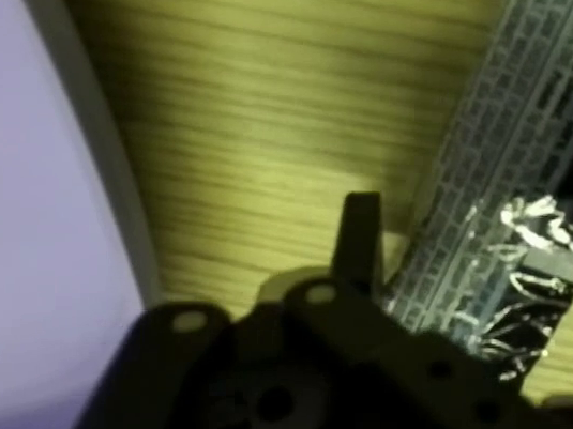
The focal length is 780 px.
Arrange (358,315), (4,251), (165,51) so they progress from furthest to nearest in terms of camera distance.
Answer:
(4,251)
(165,51)
(358,315)

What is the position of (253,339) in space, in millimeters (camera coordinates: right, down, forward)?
(-4, 18, 115)

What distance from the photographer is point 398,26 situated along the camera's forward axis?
0.504 ft

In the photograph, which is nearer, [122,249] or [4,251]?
[122,249]

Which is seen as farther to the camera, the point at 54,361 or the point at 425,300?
the point at 54,361

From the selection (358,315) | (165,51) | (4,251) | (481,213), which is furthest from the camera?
(4,251)

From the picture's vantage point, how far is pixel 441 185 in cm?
14.7

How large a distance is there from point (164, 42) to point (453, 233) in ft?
0.24

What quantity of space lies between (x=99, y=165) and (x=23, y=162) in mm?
45

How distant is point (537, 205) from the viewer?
5.47 inches

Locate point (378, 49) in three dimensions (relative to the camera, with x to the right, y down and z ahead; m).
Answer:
(0.019, -0.034, 0.157)

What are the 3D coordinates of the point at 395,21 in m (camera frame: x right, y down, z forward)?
(0.022, -0.039, 0.153)

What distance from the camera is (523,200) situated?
0.14 m

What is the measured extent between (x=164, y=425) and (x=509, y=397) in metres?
0.04

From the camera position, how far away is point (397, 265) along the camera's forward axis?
0.16 meters

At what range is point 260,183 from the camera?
0.585 ft

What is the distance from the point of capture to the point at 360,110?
0.16 meters

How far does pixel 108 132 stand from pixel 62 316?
6.5 cm

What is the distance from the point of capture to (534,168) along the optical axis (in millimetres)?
136

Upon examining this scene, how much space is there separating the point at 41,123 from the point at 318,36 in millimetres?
67

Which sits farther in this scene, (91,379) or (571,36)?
(91,379)

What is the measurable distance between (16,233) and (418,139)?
9.9 centimetres

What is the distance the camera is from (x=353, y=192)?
0.17m
